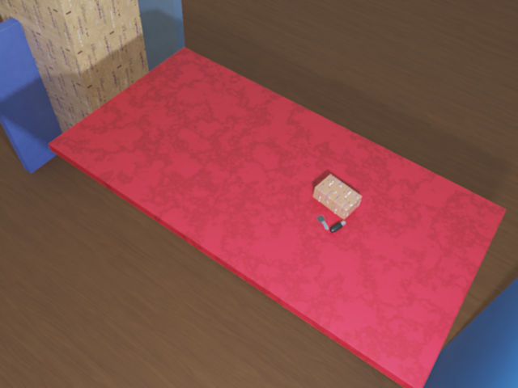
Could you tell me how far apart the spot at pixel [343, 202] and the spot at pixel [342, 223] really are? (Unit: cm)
5.2
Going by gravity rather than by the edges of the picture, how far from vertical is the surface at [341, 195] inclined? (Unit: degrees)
90
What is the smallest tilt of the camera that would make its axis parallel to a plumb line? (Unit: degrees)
38
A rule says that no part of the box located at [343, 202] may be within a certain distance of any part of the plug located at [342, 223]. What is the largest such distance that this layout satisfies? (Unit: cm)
1.0
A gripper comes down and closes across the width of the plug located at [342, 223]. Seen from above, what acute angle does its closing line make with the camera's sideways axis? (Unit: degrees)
49
